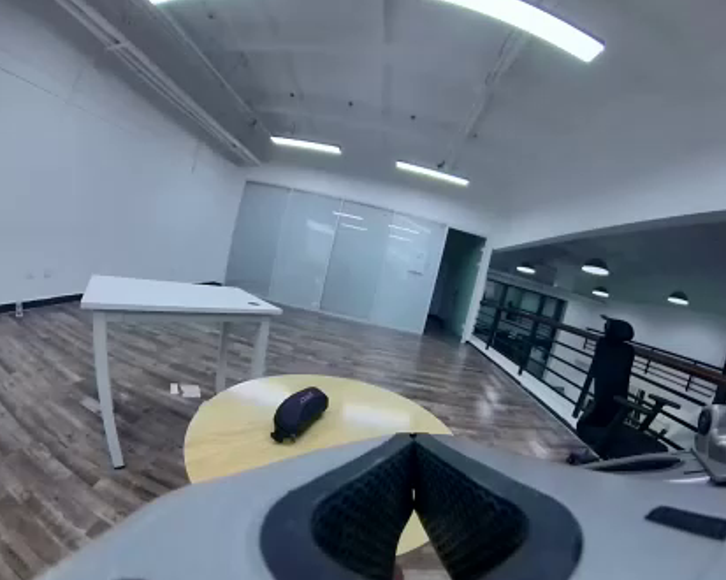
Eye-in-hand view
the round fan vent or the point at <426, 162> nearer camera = No round fan vent in this image
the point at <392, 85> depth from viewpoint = 3.39 meters
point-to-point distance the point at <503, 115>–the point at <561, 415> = 4.17 meters
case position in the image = <299, 412>
